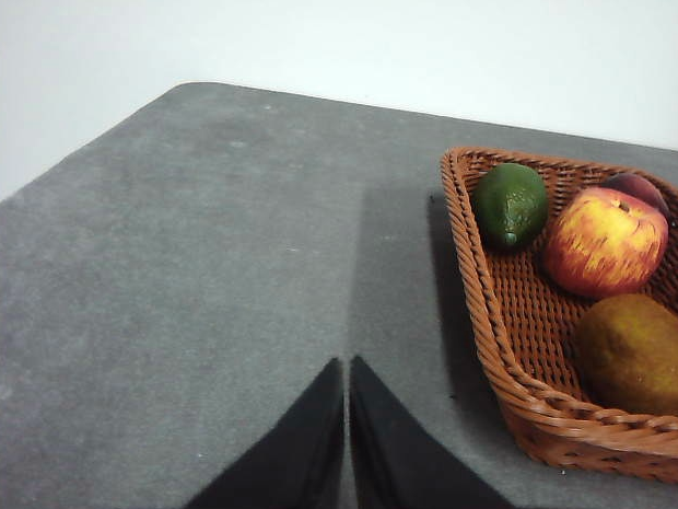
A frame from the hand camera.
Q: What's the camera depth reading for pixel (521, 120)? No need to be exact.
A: 69 cm
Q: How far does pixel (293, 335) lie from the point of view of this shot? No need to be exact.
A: 29 cm
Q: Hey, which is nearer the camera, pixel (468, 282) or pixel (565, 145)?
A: Pixel (468, 282)
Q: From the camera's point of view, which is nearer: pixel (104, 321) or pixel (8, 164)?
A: Pixel (104, 321)
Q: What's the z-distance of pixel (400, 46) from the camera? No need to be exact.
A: 65 cm
